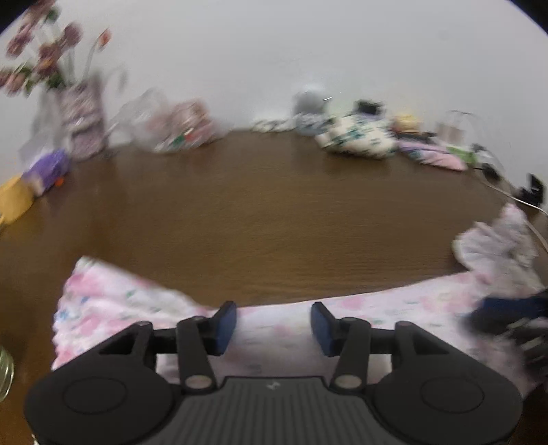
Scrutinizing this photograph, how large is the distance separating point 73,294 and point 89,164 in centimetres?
51.6

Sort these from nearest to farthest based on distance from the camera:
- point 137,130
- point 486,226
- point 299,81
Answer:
point 486,226, point 137,130, point 299,81

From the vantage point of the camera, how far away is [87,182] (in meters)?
0.414

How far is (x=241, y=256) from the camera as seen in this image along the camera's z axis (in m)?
0.238

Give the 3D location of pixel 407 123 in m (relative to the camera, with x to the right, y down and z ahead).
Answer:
(0.345, -0.330, 0.541)

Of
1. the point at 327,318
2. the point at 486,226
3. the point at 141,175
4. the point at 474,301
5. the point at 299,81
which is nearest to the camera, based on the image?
the point at 327,318

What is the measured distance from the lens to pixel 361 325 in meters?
0.098

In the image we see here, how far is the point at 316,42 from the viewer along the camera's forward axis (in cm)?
47.5

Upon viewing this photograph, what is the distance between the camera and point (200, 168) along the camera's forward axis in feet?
1.338

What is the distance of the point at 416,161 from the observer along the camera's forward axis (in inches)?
17.90

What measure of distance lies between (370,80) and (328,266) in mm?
582

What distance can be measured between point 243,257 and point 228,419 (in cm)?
19.4

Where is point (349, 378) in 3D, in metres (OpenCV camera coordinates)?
(0.021, 0.036, 0.062)

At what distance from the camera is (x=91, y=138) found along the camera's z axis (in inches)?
21.83

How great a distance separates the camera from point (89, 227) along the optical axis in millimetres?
284

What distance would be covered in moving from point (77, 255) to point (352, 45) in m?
0.718

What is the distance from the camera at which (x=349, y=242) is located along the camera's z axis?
25.3 cm

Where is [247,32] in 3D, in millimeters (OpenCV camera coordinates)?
(-68, -544, 462)

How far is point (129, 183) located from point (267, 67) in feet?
1.448

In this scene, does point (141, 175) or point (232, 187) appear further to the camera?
point (141, 175)

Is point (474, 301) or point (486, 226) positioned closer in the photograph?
point (474, 301)

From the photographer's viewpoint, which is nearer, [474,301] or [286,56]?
[474,301]

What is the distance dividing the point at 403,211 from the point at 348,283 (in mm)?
162
